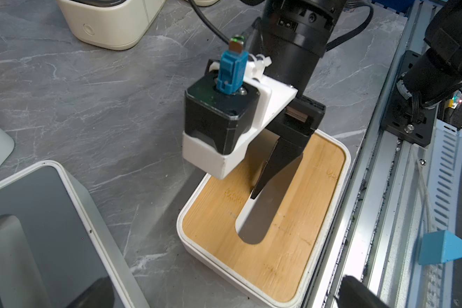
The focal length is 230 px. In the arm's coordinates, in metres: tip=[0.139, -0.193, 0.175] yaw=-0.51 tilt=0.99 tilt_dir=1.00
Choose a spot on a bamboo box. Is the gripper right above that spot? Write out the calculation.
Bamboo box: pixel (295, 227)
Going straight down, the gripper lands at: (213, 296)
Offset right in the picture ≈ 0.072 m
Offset up in the picture ≈ 0.052 m
Picture right, in the arm's axes = (cos(yaw), sin(yaw)) = (cos(-0.51), sin(-0.51)) = (0.873, -0.488)
Picture up, in the arm's axes = (-sin(yaw), cos(yaw)) = (0.488, 0.873)
Move = offset right × picture right + offset up × picture up = 0.072 × (0.873, -0.488) + 0.052 × (0.488, 0.873) = (0.088, 0.010) m
Target = tip + move = (0.139, -0.193) + (0.088, 0.010) = (0.227, -0.183) m
Length of the move = √(0.088² + 0.010²) = 0.089 m
Lined up (within 0.02 m)? 0.089 ≥ 0.02, so no
